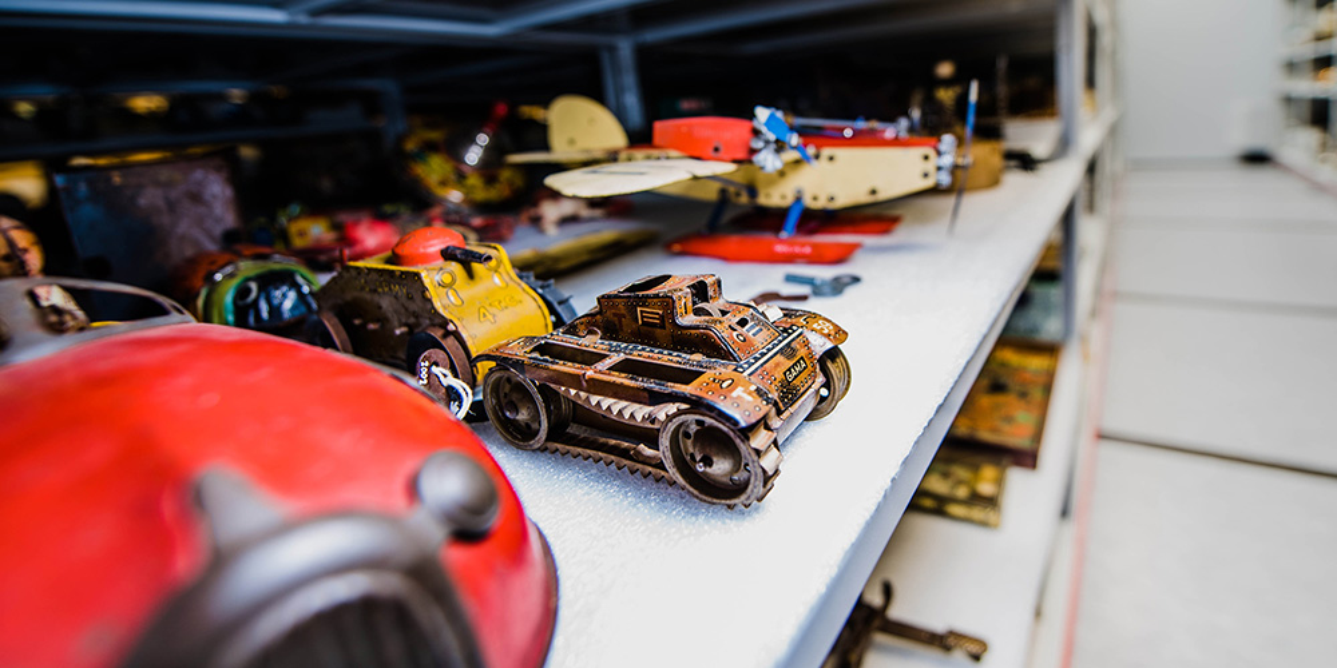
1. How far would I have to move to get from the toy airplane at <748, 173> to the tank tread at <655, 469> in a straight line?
Somewhere around 42.9 centimeters.
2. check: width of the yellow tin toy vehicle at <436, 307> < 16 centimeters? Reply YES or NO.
YES
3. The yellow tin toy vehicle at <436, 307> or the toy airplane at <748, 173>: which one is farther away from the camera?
That's the toy airplane.
